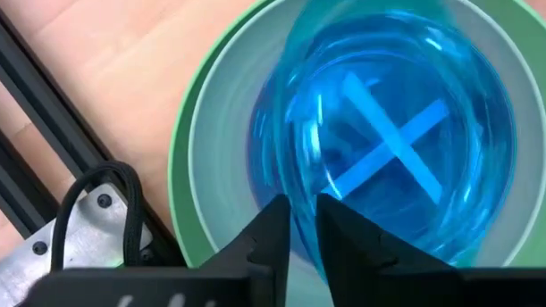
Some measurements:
I'm checking: point (397,57) further than 10 centimeters from the camera? -> yes
Depth of point (318,62) from the viewer? -> approximately 16.8 centimeters
How far away from the viewer does point (138,221) sit? -> approximately 16.2 centimeters
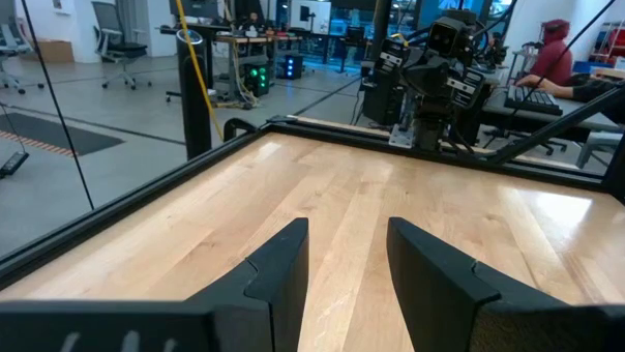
I'm checking: point (594,323) further than 7.9 centimeters from the camera? -> no
Depth of point (280,226) from the viewer? -> approximately 43.8 centimeters
How far away from the viewer does point (29,165) sit? -> approximately 255.7 centimeters
